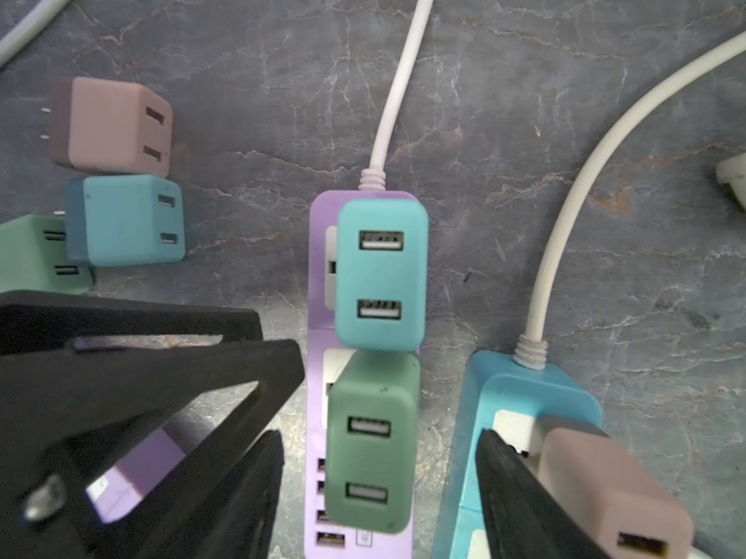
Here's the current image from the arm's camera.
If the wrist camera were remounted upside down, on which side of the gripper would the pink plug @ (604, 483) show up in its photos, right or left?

Left

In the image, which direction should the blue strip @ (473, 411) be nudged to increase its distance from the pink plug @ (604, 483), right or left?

Left

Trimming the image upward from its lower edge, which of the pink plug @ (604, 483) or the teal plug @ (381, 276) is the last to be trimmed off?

The teal plug

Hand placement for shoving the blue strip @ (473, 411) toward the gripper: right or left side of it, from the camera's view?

Right

